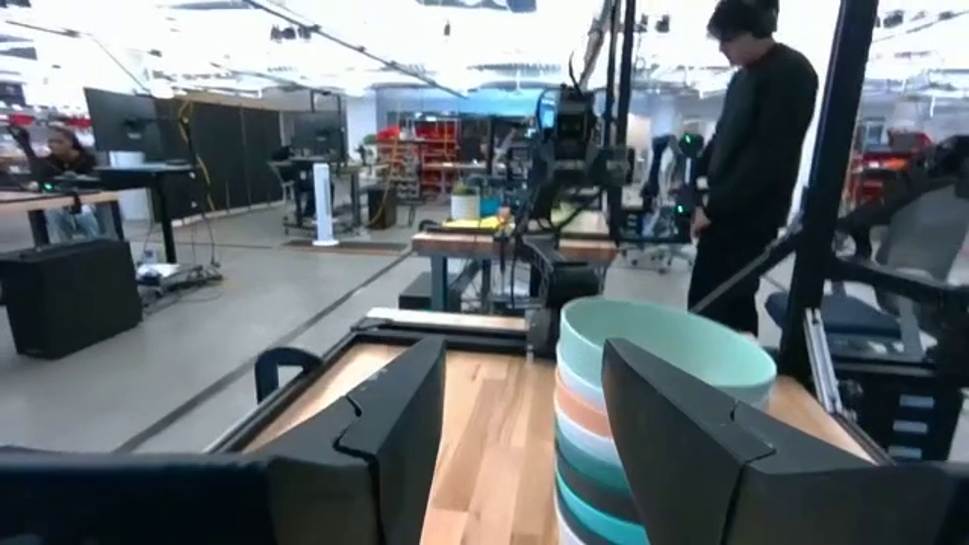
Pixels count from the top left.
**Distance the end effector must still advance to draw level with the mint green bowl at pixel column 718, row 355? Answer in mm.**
242 mm

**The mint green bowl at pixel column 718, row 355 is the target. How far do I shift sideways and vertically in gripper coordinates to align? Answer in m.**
right: 0.169 m and down: 0.132 m

